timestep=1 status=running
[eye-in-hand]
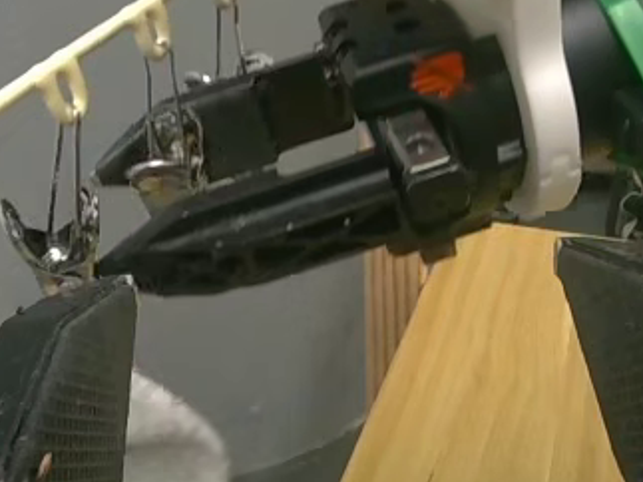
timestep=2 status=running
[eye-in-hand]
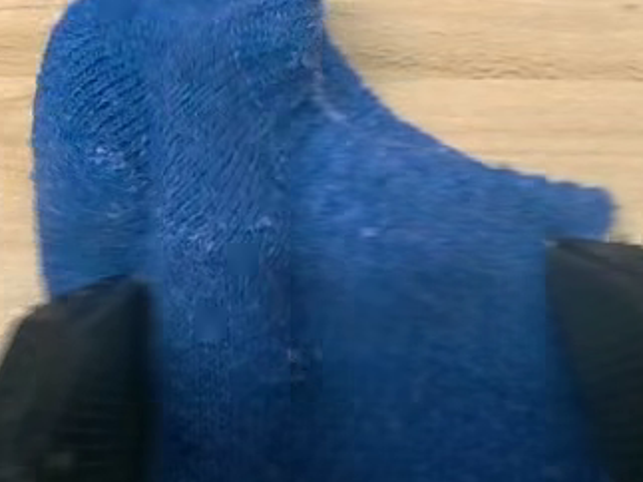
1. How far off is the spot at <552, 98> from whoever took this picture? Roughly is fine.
13 centimeters
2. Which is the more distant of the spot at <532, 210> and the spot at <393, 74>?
The spot at <393, 74>
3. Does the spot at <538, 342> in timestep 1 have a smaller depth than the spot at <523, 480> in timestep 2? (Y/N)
N
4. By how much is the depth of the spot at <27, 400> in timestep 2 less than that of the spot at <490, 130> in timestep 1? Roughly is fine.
10 centimeters
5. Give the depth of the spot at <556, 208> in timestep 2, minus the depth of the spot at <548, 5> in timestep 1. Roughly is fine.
-5 centimeters
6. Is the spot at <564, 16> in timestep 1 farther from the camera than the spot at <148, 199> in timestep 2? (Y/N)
Y
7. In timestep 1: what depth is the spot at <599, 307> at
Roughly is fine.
10 centimeters
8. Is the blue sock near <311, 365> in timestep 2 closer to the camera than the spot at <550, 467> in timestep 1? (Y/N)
Y
